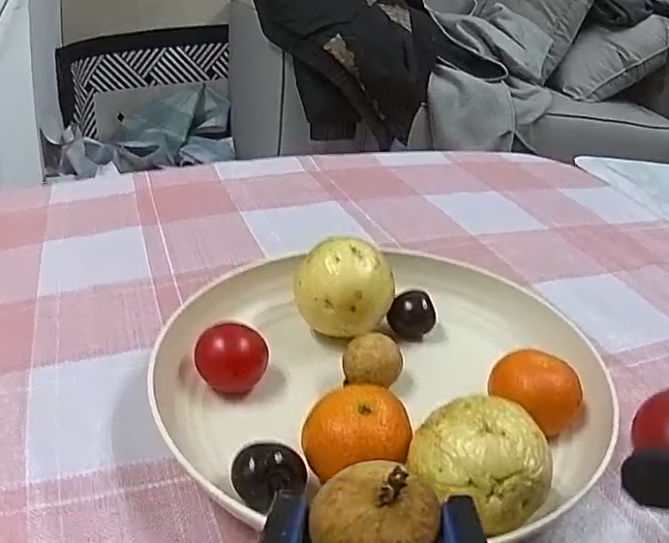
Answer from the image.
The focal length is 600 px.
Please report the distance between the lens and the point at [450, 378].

27.1 cm

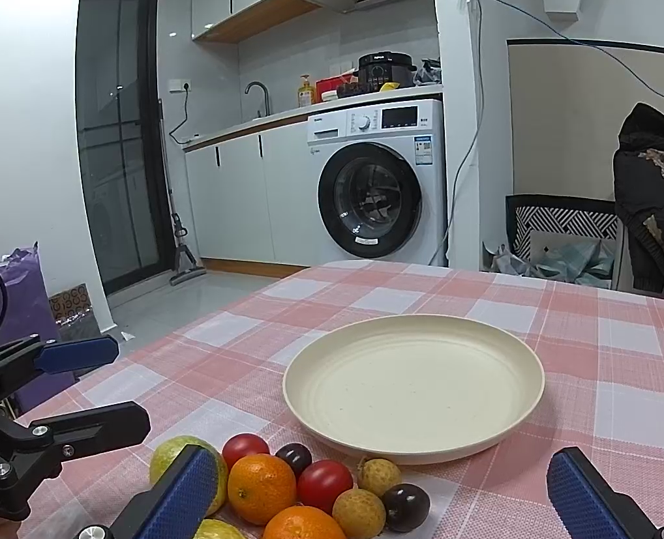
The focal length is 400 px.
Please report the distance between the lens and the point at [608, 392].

25.3 cm

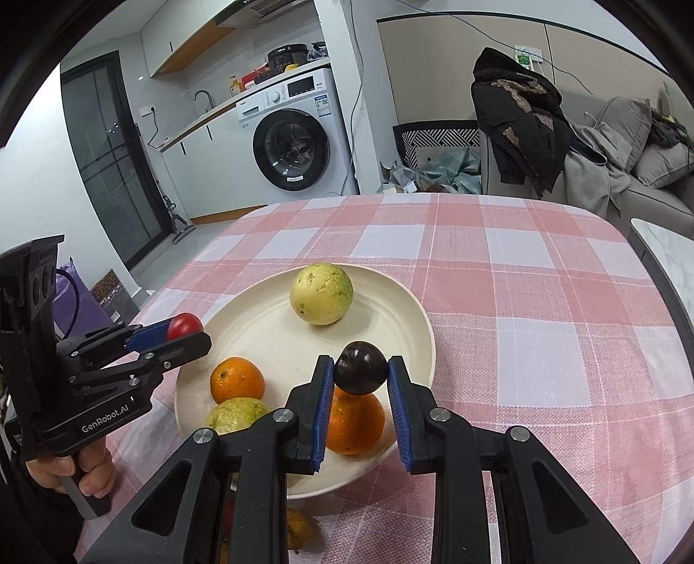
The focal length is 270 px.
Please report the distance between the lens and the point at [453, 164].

140.7 cm

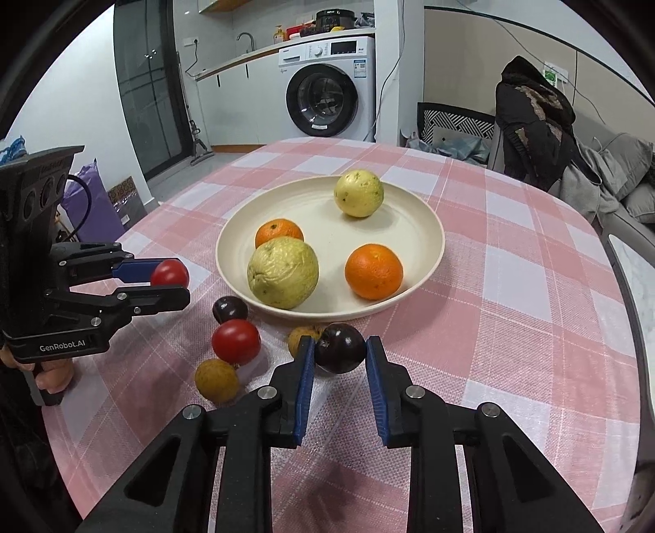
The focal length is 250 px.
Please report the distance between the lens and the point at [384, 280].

15.9 cm

